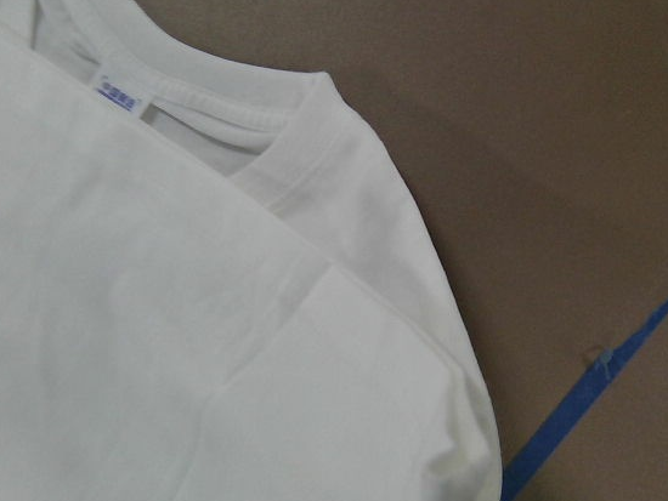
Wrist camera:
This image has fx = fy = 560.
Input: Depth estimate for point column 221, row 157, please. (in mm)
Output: 269 millimetres.
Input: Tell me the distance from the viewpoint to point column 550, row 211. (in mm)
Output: 241 millimetres.
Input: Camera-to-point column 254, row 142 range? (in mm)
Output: 267 millimetres.
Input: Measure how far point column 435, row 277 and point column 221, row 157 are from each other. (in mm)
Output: 116 millimetres.
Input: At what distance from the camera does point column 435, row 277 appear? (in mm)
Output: 231 millimetres.
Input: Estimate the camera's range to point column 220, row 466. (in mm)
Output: 243 millimetres.
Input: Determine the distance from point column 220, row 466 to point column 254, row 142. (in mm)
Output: 147 millimetres.
